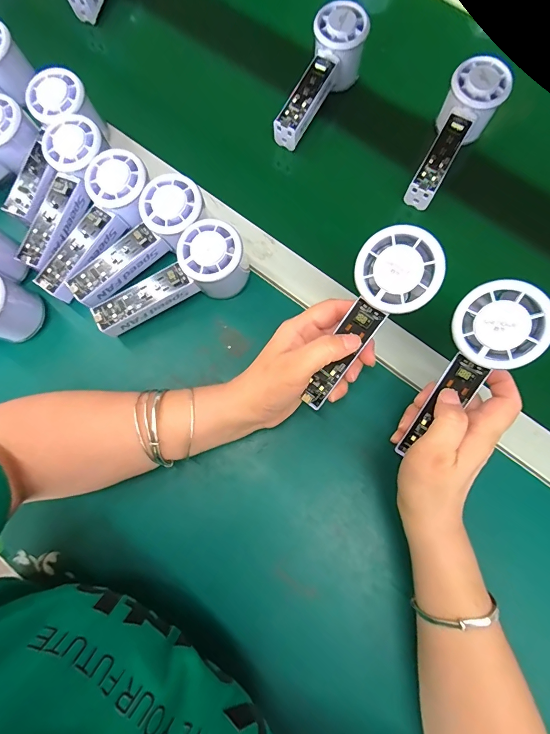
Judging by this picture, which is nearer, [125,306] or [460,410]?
[460,410]

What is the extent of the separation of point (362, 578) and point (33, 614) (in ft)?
0.80

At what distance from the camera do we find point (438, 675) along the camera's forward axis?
269 millimetres

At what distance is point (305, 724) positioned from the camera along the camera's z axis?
0.963 feet

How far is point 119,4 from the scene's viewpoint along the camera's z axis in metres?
0.51

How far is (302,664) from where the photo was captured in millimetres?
309

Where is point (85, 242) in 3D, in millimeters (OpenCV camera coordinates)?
(-181, -119, 359)

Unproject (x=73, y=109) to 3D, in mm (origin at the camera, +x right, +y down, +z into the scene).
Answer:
(-196, -250, 365)

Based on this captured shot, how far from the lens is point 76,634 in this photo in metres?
0.20

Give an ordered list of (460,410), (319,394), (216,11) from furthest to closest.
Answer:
1. (216,11)
2. (319,394)
3. (460,410)

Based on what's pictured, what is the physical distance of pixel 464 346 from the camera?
0.26 m

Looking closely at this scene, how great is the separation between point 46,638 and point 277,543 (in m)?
0.19

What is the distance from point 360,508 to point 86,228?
0.36m

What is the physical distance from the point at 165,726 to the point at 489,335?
298mm

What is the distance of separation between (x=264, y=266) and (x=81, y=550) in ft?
1.04

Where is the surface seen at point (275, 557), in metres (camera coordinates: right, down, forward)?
(0.001, 0.169, 0.334)

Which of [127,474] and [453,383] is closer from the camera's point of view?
[453,383]

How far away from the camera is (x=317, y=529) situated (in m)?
0.34

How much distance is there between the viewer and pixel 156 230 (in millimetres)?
343

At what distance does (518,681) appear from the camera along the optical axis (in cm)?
24.8

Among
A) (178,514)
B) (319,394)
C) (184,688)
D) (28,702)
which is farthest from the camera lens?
(178,514)

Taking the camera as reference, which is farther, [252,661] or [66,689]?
[252,661]

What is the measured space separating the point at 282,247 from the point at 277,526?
0.908 ft
